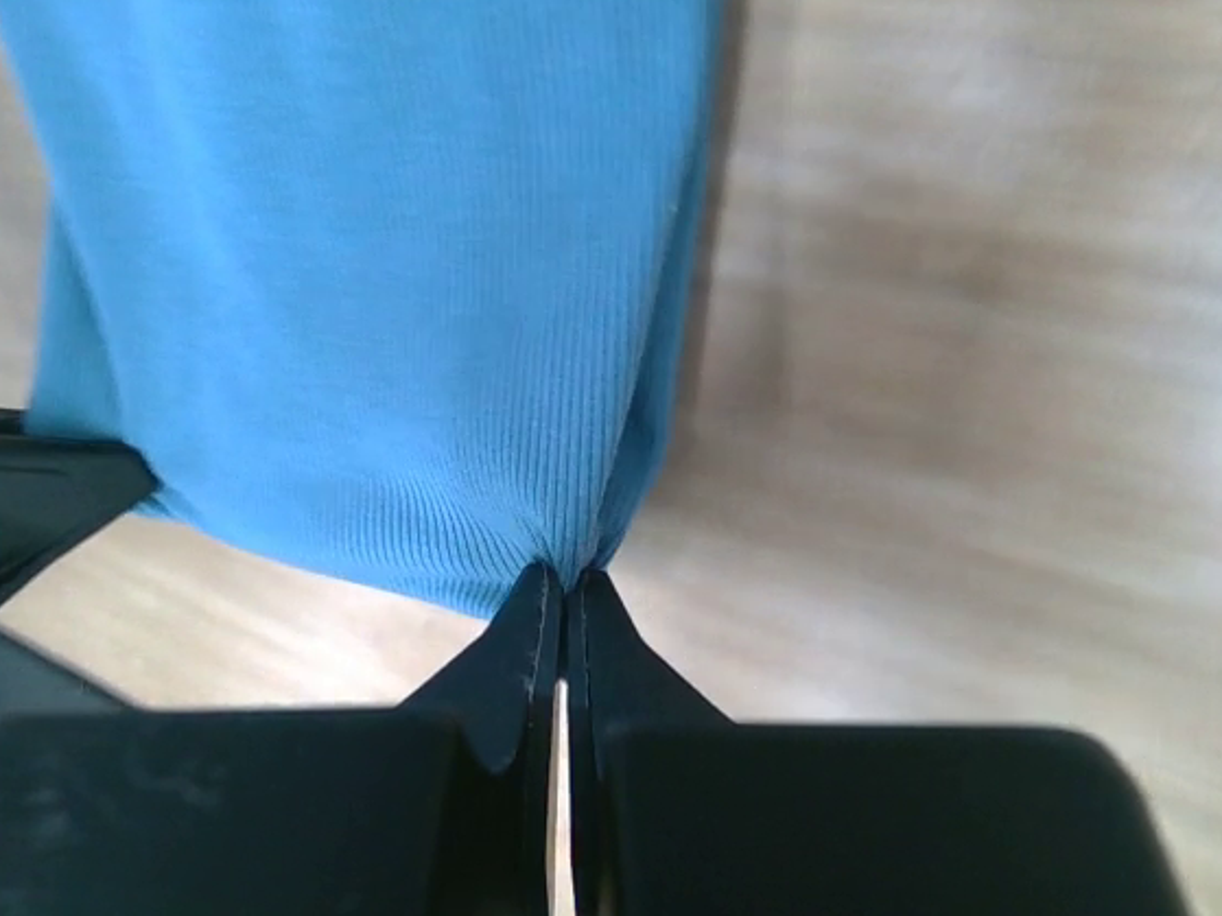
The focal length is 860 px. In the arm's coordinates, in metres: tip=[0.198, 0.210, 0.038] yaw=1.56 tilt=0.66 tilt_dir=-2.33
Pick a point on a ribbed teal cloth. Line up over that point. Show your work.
Ribbed teal cloth: pixel (377, 195)
Spot straight below the gripper: (635, 519)
Gap right in the image ≈ -0.048 m
Gap up in the image ≈ 0.059 m
Image right, in the arm's axes = (cos(yaw), sin(yaw)) = (cos(1.56), sin(1.56)) = (0.011, 1.000)
Image up, in the arm's axes = (-sin(yaw), cos(yaw)) = (-1.000, 0.011)
Move = gap right × image right + gap up × image up = -0.048 × (0.011, 1.000) + 0.059 × (-1.000, 0.011) = (-0.060, -0.047) m
New position = tip + move = (0.198, 0.210) + (-0.060, -0.047) = (0.138, 0.163) m
Distance to move = √((-0.060)² + (-0.047)²) = 0.076 m
Lined up before moving (within 0.02 m)? 0.076 ≥ 0.02, so no
